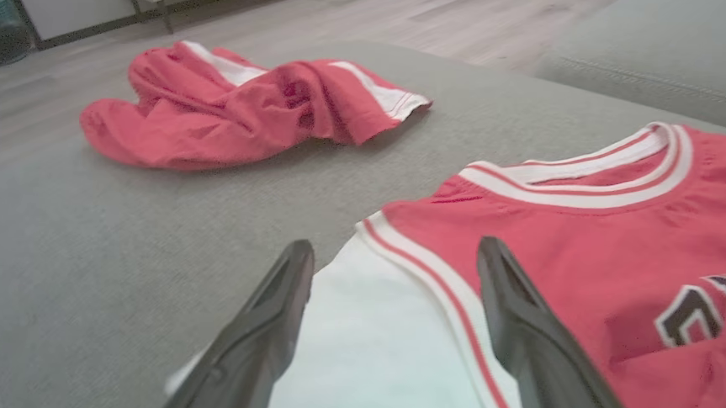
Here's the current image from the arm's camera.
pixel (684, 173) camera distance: 0.231m
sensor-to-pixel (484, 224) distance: 0.214m
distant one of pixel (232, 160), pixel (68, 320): pixel (232, 160)
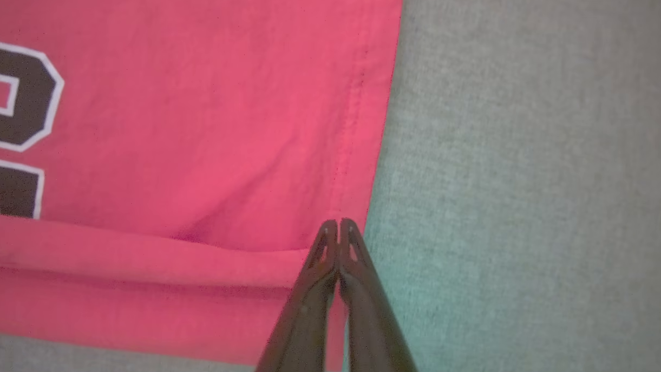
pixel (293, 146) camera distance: 0.122m
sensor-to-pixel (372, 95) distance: 0.125m
